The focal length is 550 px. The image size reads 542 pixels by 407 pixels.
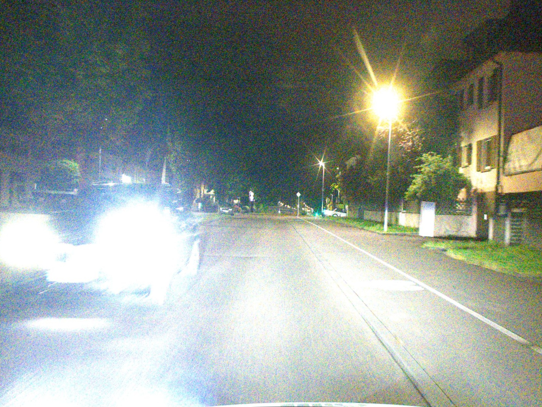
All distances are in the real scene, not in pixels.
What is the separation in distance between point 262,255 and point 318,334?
9.32 metres

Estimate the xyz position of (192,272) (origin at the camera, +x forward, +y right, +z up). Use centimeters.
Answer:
(1098, -156, -130)

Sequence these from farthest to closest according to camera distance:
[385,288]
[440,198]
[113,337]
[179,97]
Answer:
[179,97] > [440,198] > [385,288] > [113,337]

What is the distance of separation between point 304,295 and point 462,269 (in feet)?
16.9

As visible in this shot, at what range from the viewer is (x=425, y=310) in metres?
7.63

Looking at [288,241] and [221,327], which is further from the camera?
[288,241]

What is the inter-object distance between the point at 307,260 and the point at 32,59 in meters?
8.51

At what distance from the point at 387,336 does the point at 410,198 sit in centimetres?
2258

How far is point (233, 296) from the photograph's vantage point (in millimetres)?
8955

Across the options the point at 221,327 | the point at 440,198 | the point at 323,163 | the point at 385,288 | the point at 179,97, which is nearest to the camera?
the point at 221,327

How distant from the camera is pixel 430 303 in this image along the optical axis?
8.26 metres

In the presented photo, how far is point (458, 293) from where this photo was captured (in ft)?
29.6

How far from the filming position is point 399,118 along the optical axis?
2888 centimetres

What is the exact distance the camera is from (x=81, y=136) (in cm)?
1403

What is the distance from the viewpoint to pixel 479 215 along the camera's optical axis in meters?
25.6

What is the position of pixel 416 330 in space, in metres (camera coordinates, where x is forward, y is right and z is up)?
(6.43, 1.73, -1.43)

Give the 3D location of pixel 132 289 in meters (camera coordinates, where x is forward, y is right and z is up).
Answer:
(7.58, -1.89, -1.12)

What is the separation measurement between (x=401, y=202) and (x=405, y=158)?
9.36 ft

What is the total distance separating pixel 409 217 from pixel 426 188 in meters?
5.41

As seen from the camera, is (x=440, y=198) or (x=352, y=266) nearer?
(x=352, y=266)

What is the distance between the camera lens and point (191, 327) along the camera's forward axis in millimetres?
6753

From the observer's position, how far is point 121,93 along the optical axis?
15606 millimetres

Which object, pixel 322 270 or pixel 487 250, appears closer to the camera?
pixel 322 270
